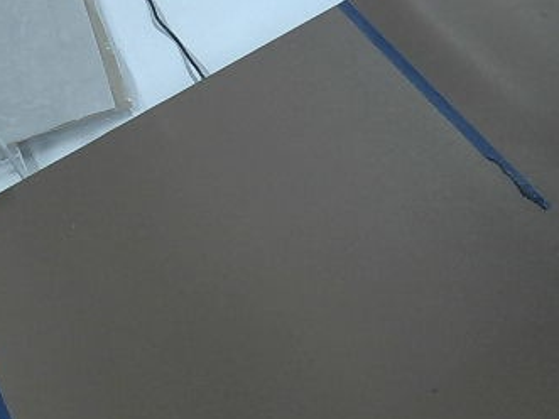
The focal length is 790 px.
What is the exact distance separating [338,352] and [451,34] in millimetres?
293

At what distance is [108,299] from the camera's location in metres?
0.574

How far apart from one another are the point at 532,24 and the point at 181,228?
333 millimetres

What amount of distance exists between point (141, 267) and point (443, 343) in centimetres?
22.5

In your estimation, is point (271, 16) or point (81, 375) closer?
point (81, 375)

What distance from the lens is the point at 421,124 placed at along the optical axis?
625mm

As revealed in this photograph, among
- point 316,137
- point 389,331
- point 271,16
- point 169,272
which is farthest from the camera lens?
point 271,16

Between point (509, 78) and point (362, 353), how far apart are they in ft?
0.846

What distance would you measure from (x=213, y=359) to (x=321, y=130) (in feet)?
0.670

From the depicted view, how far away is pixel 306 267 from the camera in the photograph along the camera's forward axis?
0.572 m

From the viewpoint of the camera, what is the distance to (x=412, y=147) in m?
0.614

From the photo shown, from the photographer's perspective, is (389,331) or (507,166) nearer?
(389,331)

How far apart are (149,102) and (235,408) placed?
38.5 centimetres

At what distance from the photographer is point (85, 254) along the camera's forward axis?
59.5 centimetres

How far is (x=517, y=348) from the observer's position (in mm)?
526

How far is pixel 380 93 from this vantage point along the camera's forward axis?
64.3cm

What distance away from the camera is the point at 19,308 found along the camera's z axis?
0.578 m

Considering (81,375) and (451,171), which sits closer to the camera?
(81,375)

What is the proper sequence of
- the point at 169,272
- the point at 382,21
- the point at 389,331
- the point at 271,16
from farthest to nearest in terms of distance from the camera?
the point at 271,16 > the point at 382,21 > the point at 169,272 > the point at 389,331

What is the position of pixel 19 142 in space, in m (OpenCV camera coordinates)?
(-0.265, -0.068, 0.787)

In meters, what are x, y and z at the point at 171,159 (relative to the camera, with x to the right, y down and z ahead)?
(-0.087, -0.040, 0.632)

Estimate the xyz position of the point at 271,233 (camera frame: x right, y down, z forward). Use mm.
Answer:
(-7, 18, 588)

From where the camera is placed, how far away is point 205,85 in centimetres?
66.8
